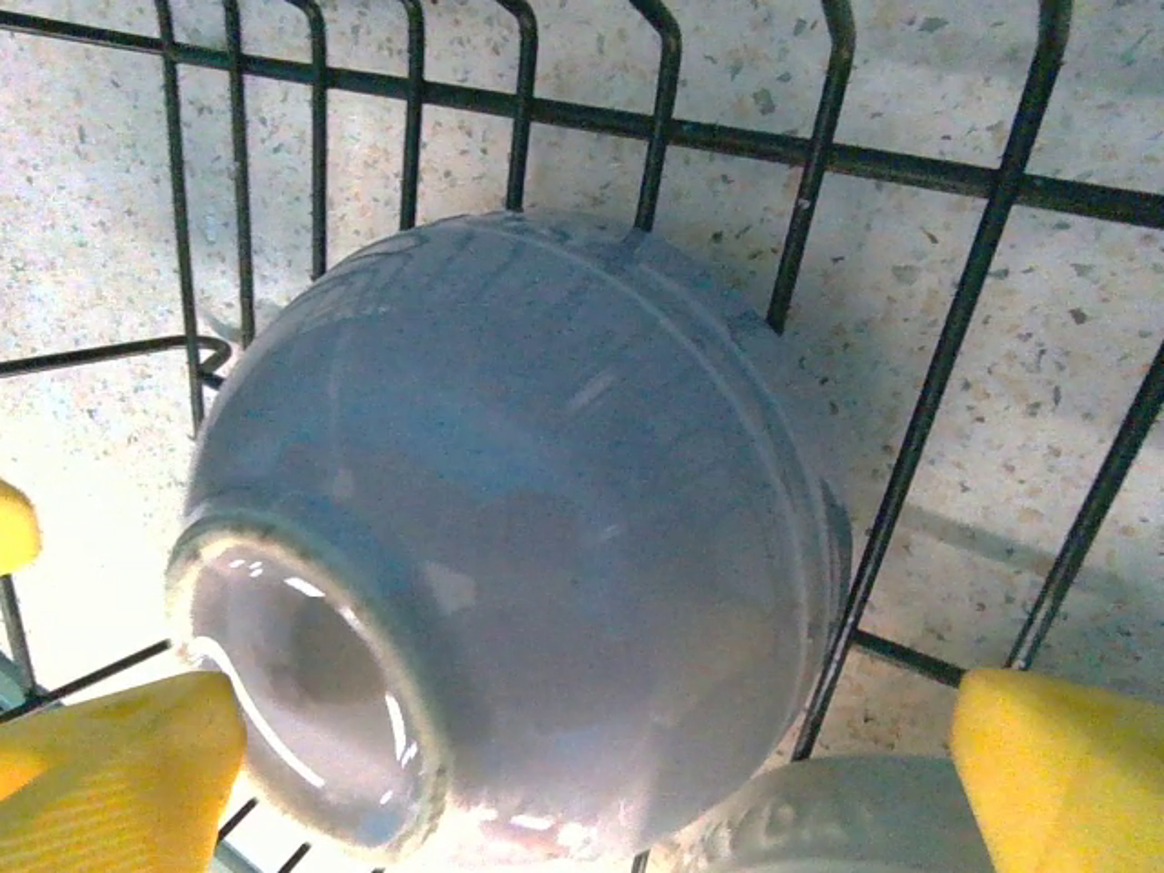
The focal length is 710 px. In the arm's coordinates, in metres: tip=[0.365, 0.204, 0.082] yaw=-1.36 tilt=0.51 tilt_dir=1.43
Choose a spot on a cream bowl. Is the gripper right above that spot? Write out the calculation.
Cream bowl: at (855, 821)
Going straight down, the gripper lands at: (595, 708)
Error right in the image: about 0.031 m
Error up in the image: about -0.031 m
Image right, in the arm's axes = (cos(yaw), sin(yaw)) = (cos(-1.36), sin(-1.36)) = (0.209, -0.978)
Image up, in the arm's axes = (-sin(yaw), cos(yaw)) = (0.978, 0.209)
Move = error right * image right + error up * image up = 0.031 * (0.209, -0.978) + (-0.031) * (0.978, 0.209) = (-0.024, -0.037) m
Target = tip + move = (0.365, 0.204) + (-0.024, -0.037) = (0.341, 0.167) m
Length of the move = sqrt((-0.024)^2 + (-0.037)^2) = 0.044 m
Lined up (within 0.02 m)? 0.044 >= 0.02, so no
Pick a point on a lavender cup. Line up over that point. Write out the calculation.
Lavender cup: at (530, 528)
Going straight down, the gripper lands at: (595, 708)
Error right in the image: about -0.005 m
Error up in the image: about 0.027 m
Image right, in the arm's axes = (cos(yaw), sin(yaw)) = (cos(-1.36), sin(-1.36)) = (0.209, -0.978)
Image up, in the arm's axes = (-sin(yaw), cos(yaw)) = (0.978, 0.209)
Move = error right * image right + error up * image up = -0.005 * (0.209, -0.978) + 0.027 * (0.978, 0.209) = (0.025, 0.011) m
Target = tip + move = (0.365, 0.204) + (0.025, 0.011) = (0.390, 0.215) m
Length of the move = sqrt(0.025^2 + 0.011^2) = 0.027 m
Already lined up (within 0.02 m)? 0.027 >= 0.02, so no
